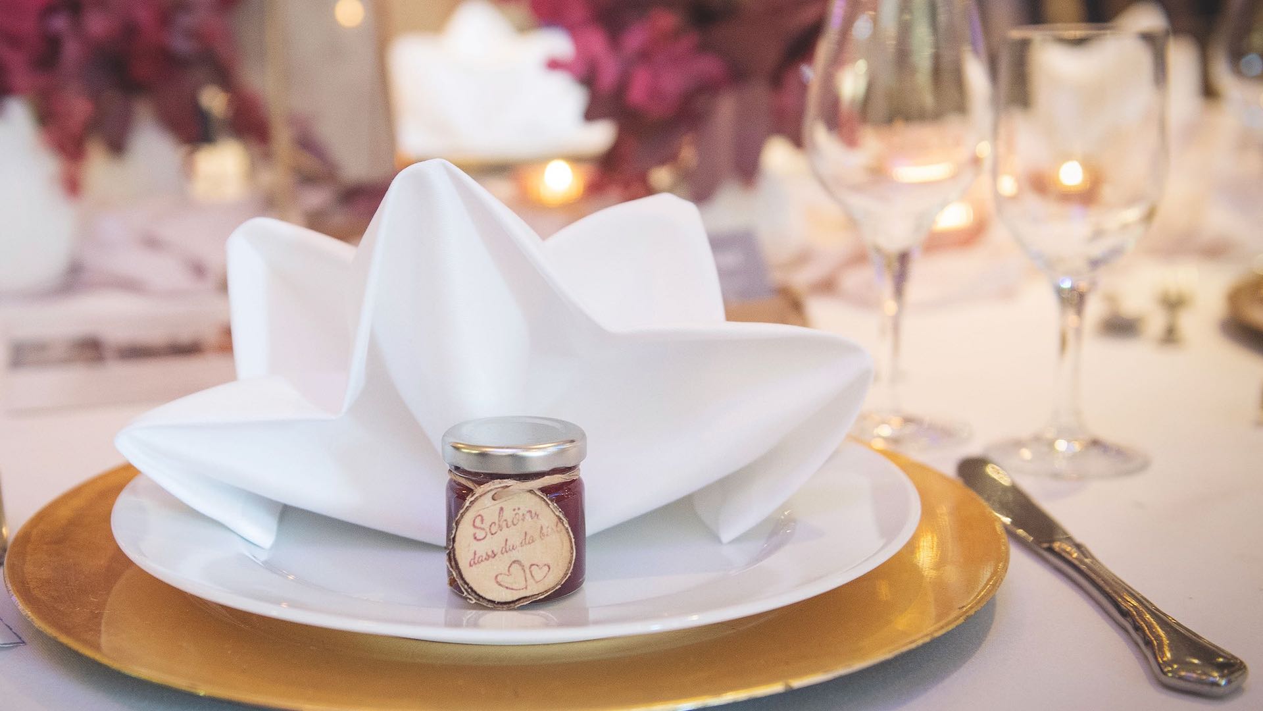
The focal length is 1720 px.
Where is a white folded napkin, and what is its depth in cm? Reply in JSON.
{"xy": [485, 358], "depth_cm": 56.6}
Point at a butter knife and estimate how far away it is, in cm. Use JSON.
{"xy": [1109, 591], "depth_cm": 56.8}
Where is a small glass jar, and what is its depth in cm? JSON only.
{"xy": [521, 465], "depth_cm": 51.8}
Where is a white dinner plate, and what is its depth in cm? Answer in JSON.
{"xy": [616, 582], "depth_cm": 55.5}
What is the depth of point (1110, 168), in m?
0.749
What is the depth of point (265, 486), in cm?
56.5
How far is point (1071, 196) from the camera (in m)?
0.754
